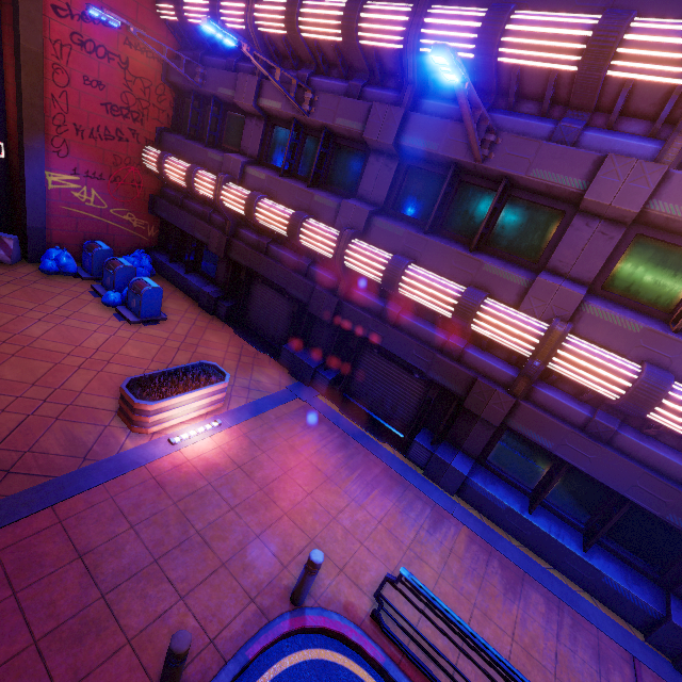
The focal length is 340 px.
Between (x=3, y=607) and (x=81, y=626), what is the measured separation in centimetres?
93

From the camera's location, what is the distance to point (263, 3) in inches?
346

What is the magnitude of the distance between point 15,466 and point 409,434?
8.25m

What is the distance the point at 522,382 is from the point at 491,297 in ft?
6.30

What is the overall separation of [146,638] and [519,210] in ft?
31.7

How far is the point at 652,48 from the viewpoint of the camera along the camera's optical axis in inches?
199

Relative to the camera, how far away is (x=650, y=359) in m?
6.04

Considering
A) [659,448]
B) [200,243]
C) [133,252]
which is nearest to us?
[659,448]

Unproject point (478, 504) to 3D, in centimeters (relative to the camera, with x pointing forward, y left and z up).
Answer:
(823, -333, -395)

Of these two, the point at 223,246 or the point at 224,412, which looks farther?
the point at 223,246

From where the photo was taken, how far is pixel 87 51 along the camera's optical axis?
34.4 ft

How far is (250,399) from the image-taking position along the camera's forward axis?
30.2 feet

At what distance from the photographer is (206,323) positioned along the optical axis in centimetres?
1213

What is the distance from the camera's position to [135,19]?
1098 centimetres

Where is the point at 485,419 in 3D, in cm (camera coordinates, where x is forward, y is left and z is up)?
(770, -326, -177)

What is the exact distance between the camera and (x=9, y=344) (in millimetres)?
8039

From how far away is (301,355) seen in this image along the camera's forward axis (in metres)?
10.7

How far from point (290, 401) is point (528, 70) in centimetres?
895

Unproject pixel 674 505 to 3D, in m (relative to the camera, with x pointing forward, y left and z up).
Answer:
(6.18, -6.03, -2.98)

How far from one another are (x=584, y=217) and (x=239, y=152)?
10.2 metres

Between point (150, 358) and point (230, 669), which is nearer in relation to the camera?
point (230, 669)

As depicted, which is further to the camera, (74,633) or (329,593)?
(329,593)

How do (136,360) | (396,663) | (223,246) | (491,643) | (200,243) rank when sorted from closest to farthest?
(396,663) < (491,643) < (136,360) < (223,246) < (200,243)
